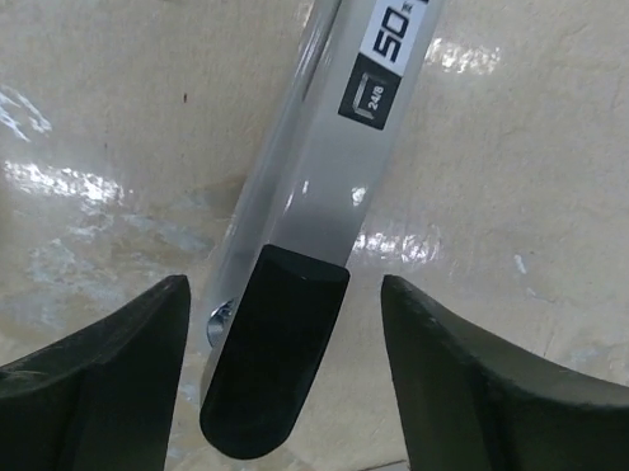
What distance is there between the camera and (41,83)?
0.507 ft

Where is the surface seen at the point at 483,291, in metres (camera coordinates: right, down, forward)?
(0.067, 0.022, 0.201)

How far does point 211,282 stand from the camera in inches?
7.33

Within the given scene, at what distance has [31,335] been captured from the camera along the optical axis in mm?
187

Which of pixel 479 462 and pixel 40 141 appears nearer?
pixel 479 462

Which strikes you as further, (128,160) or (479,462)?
(128,160)

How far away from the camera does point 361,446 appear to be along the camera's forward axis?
0.225 meters

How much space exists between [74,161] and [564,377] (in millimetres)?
155

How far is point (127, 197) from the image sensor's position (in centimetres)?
17.1

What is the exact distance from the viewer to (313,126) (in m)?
0.127

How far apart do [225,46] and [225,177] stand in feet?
0.141

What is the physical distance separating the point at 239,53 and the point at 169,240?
0.070 meters

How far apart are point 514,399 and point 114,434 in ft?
0.209

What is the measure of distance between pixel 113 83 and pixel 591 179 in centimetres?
17.3

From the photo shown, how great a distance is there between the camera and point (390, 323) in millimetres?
136

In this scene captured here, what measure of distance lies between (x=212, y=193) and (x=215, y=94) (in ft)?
0.112

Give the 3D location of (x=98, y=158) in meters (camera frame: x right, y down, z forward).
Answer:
(-0.073, -0.026, 0.165)

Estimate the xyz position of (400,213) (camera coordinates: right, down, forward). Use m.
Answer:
(0.031, -0.008, 0.185)

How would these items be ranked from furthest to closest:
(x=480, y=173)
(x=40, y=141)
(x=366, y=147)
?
(x=480, y=173) → (x=40, y=141) → (x=366, y=147)

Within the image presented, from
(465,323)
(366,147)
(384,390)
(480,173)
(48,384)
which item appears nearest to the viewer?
(48,384)

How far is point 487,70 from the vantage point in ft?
0.556

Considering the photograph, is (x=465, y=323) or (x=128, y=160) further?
(x=128, y=160)

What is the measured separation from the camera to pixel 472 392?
0.253 feet
